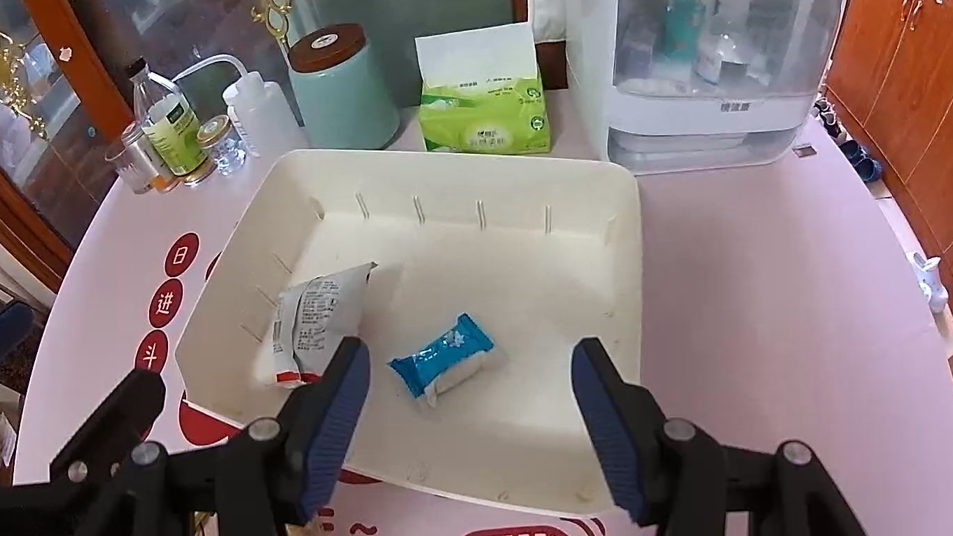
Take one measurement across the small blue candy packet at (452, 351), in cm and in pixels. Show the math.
Real span: about 7.2 cm
Opposite edges: (406, 387), (482, 328)
Span in the image = sqrt((482 - 406)^2 + (387 - 328)^2) = 96 px
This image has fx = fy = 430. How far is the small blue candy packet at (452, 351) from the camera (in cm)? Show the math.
Depth = focal length * real span / span in the image = 430 * 7.2 / 96 = 32.2 cm
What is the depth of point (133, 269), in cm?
43.0
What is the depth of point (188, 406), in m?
0.314
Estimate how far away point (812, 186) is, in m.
0.371
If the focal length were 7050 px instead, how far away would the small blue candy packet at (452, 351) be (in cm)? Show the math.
Depth = focal length * real span / span in the image = 7050 * 7.2 / 96 = 528.8 cm
